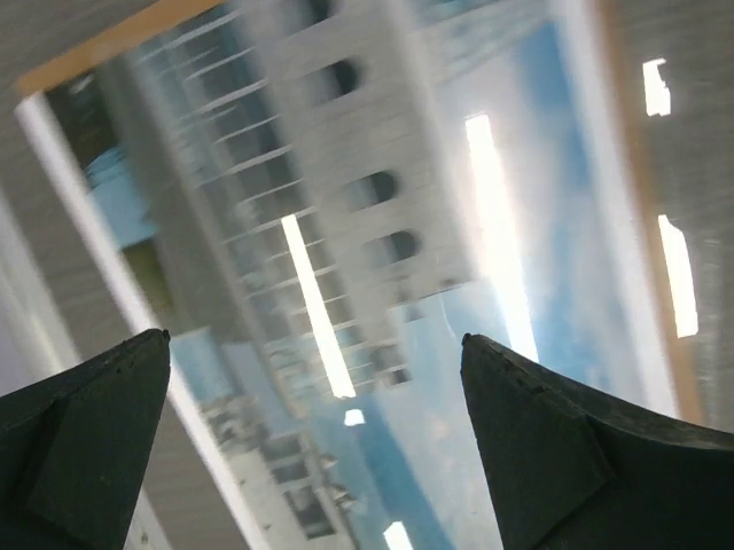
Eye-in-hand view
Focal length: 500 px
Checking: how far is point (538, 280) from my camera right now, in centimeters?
28.6cm
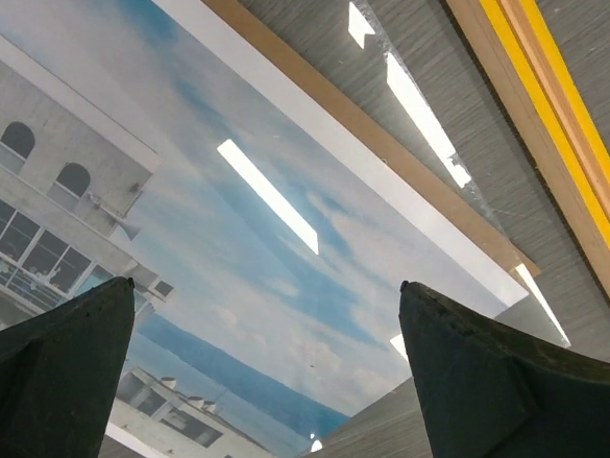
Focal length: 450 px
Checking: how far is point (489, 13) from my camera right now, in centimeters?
20.5cm
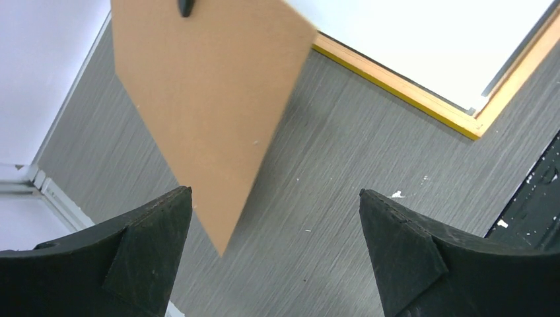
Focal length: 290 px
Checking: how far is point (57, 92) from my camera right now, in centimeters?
57.1cm
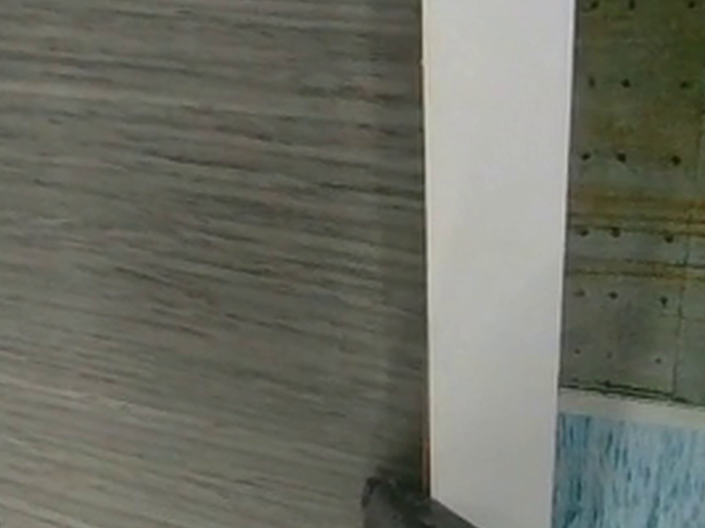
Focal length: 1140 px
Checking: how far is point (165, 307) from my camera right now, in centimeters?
14.8cm
